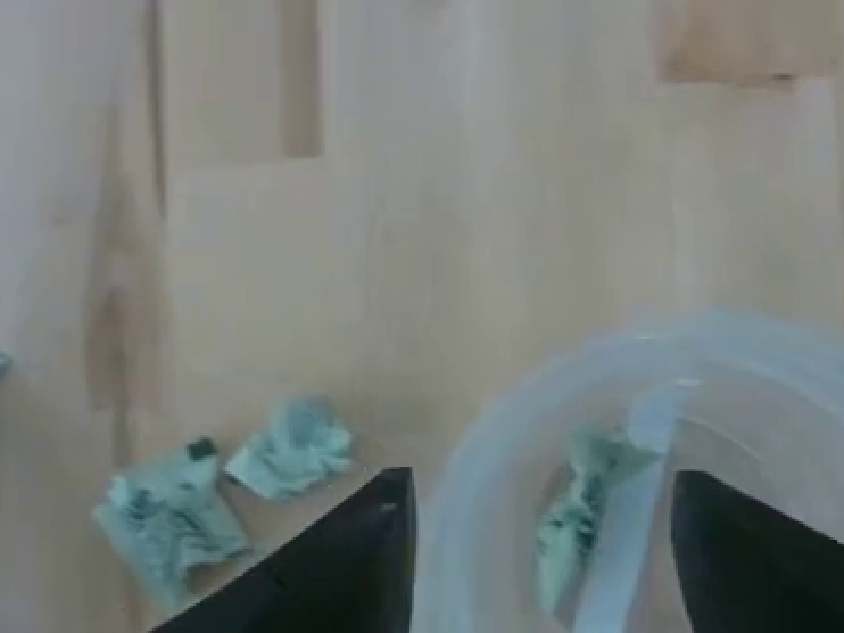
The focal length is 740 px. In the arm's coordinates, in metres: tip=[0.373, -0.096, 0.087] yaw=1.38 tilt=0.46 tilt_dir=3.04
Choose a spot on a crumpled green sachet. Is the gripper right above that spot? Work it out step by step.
Crumpled green sachet: pixel (585, 515)
Spot straight below the gripper: (534, 481)
Error right in the image: about 0.013 m
Error up in the image: about -0.009 m
Image right, in the arm's axes = (cos(yaw), sin(yaw)) = (cos(1.38), sin(1.38)) = (0.190, 0.982)
Image up, in the arm's axes = (-sin(yaw), cos(yaw)) = (-0.982, 0.190)
Move = error right * image right + error up * image up = 0.013 * (0.190, 0.982) + (-0.009) * (-0.982, 0.190) = (0.011, 0.011) m
Goal = tip + move = (0.373, -0.096) + (0.011, 0.011) = (0.384, -0.085) m
Length of the move = sqrt(0.011^2 + 0.011^2) = 0.016 m
Lined up (within 0.02 m)? 0.016 < 0.02, so yes
